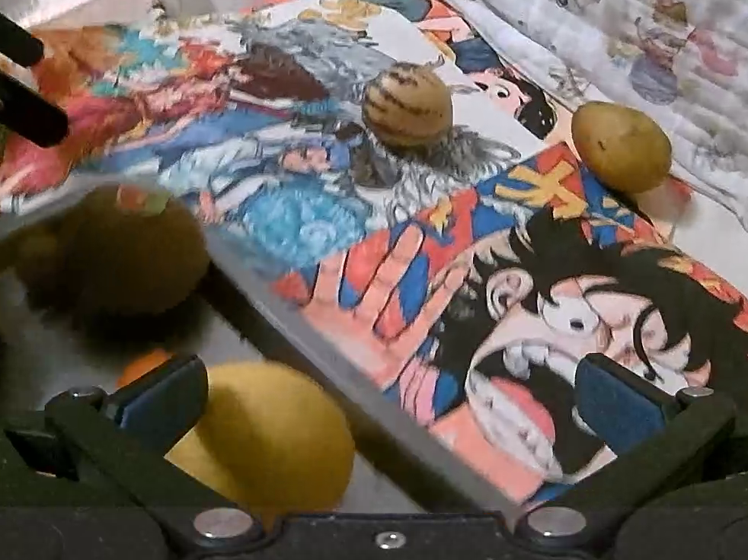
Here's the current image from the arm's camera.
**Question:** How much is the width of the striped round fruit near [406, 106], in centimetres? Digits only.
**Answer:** 5.3

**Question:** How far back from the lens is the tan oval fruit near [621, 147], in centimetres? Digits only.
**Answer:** 33.1

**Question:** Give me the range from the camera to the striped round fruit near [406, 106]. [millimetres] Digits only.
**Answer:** 325

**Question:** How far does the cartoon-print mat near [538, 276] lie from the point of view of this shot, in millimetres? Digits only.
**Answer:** 294

